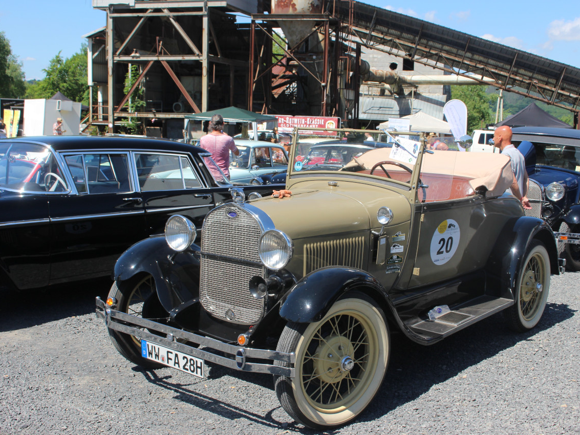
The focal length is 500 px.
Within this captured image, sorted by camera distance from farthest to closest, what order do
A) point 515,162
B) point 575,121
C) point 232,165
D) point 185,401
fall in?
point 575,121, point 232,165, point 515,162, point 185,401

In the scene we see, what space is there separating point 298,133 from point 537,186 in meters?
4.21

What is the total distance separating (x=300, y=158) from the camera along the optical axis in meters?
4.50

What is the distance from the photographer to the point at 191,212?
5.53 m

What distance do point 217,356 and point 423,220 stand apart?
6.34 ft

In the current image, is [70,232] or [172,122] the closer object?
[70,232]

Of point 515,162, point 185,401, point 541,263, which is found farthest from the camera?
point 515,162

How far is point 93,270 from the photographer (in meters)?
4.87

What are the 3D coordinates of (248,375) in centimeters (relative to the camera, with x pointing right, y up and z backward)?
(-31, -117, -369)

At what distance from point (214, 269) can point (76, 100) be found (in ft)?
177

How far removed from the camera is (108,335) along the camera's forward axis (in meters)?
4.33

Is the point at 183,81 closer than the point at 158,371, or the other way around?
the point at 158,371

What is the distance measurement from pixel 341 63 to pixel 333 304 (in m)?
21.7

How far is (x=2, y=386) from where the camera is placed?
3352 mm

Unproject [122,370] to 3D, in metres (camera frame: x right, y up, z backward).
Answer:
(-1.24, -1.13, -3.68)

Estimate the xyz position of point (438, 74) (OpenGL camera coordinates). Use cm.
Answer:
(1045, 1000, -3505)

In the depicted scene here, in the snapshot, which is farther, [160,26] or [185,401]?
[160,26]

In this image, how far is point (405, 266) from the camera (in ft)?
12.5

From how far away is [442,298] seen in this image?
164 inches

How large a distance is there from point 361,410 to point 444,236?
5.46 ft

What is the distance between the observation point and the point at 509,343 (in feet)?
14.5

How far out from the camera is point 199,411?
314 cm

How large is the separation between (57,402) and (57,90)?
56.4 m
